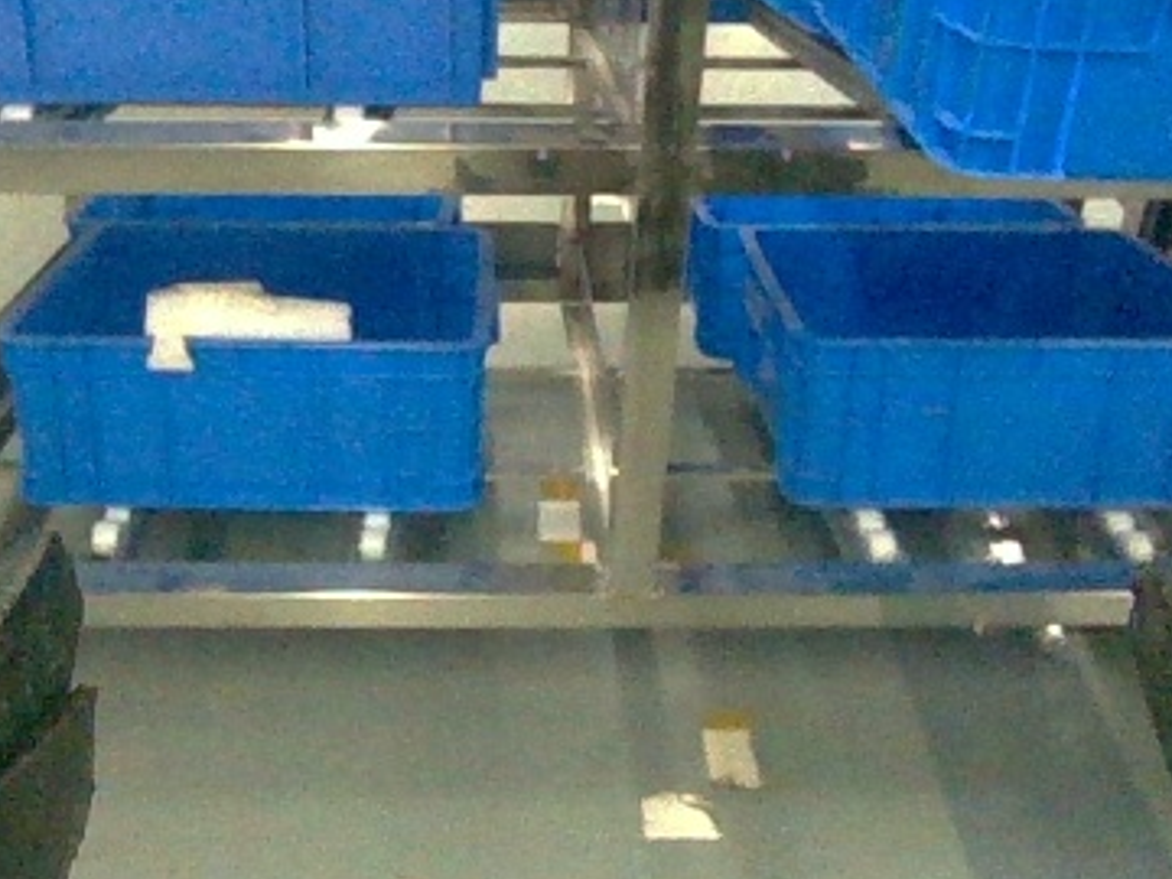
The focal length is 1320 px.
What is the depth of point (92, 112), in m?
0.942
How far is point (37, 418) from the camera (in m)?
1.145
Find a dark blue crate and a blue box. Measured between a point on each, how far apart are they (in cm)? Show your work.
Dark blue crate: pixel (932, 366), depth ≈ 113.5 cm
Blue box: pixel (369, 421), depth ≈ 114.3 cm
Offset across the image ≈ 48.7 cm
Depth offset = 114.3 - 113.5 = 0.8 cm
Straight-line distance = √(offset across the image² + depth offset²) = √(48.7² + 0.8²) = 48.7 cm
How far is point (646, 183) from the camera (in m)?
0.893
